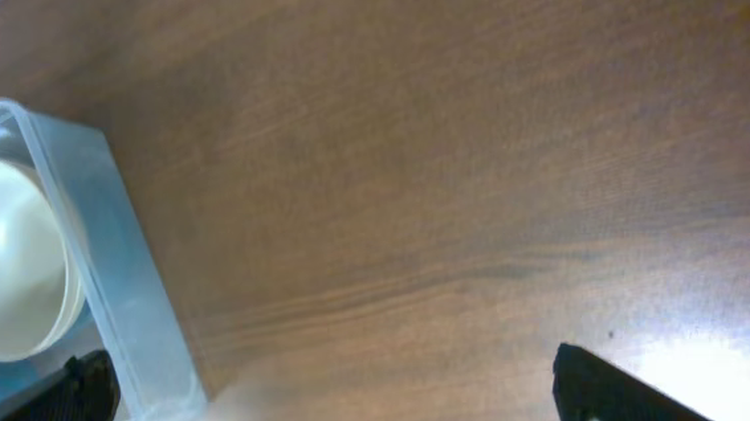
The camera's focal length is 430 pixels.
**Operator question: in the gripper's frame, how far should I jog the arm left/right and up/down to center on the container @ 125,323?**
The gripper should go 16.0 cm left and 15.0 cm down.

